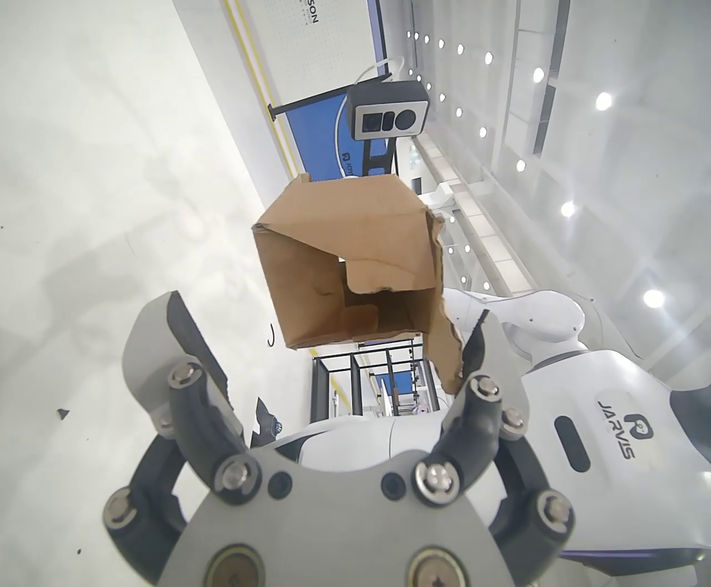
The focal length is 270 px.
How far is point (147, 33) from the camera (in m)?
0.288
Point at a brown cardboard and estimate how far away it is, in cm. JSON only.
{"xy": [411, 302], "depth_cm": 16.0}
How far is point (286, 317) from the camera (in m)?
0.150
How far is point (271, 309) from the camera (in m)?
0.552
